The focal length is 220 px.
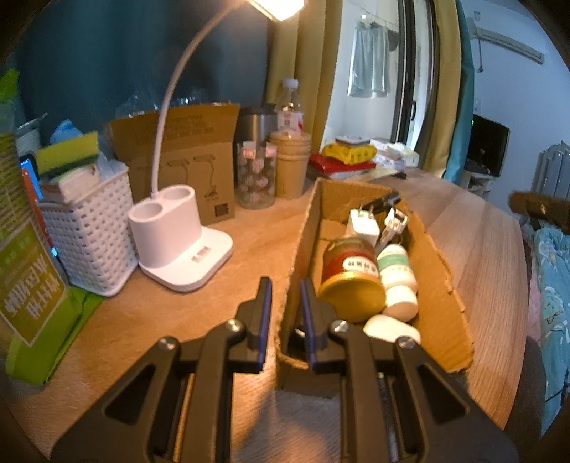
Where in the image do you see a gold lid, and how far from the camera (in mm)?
[350,274], 154 mm

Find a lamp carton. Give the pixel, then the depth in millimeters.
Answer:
(192, 156), 251 millimeters

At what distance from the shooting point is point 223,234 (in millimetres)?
271

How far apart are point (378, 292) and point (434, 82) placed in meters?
1.338

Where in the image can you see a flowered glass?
(257, 174)

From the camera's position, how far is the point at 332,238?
0.937ft

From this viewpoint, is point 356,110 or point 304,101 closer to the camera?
point 304,101

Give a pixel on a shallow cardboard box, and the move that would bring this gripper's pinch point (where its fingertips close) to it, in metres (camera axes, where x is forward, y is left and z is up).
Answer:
(441,285), offset (0.008, -0.127, -0.010)

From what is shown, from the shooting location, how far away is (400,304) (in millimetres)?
154

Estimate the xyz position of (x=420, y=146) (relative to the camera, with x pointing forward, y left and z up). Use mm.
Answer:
(1008, -783, 477)

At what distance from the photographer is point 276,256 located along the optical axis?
261 mm

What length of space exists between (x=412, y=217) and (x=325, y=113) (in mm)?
384

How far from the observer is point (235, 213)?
0.345 m

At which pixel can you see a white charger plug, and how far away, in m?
(363, 225), 0.214 m

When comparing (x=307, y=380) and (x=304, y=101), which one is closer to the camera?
(x=307, y=380)

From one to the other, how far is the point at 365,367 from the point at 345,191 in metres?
0.274

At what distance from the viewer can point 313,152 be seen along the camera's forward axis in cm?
54.5

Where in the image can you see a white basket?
(89, 234)

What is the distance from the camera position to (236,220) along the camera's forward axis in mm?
328

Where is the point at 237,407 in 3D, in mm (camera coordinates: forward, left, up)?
(114, 33, -126)

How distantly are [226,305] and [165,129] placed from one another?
204 millimetres

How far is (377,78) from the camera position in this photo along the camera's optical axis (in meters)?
1.414

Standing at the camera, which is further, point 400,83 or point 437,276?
point 400,83
